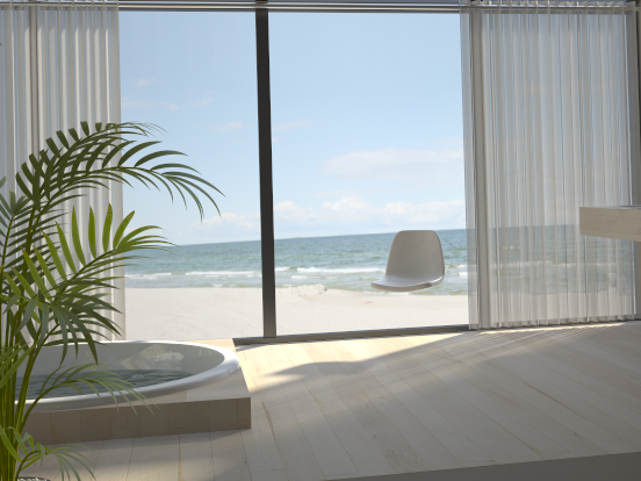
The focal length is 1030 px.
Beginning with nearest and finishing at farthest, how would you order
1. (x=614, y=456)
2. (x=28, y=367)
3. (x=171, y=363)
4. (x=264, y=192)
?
(x=28, y=367) < (x=614, y=456) < (x=171, y=363) < (x=264, y=192)

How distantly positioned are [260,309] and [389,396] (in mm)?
12111

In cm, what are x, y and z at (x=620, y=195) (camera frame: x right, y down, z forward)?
(194, -28, 652)

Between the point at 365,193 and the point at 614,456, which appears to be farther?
the point at 365,193

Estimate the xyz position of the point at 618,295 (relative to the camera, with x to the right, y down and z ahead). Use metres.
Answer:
(1.94, 0.36, 6.60)

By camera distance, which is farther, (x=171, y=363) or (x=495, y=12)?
(x=495, y=12)

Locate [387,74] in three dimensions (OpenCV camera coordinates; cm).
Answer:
(108, -270, 1659)

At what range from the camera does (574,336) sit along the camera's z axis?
619 cm

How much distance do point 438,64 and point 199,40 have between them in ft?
12.7

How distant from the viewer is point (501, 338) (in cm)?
622

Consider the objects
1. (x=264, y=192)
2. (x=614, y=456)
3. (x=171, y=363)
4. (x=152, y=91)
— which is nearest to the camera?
(x=614, y=456)

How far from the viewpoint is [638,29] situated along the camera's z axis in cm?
661

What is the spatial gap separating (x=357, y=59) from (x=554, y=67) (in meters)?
10.3

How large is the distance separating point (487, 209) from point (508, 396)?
211 centimetres

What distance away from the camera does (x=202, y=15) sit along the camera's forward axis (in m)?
16.4

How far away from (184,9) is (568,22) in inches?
95.4

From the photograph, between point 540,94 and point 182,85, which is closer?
point 540,94

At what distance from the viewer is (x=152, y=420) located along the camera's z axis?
4.16m

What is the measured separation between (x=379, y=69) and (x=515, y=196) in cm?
1047

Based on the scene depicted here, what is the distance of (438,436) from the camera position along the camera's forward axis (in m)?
3.94

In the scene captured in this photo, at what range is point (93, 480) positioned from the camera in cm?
359

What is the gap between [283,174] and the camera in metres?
16.6

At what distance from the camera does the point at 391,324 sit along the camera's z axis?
16.8 meters
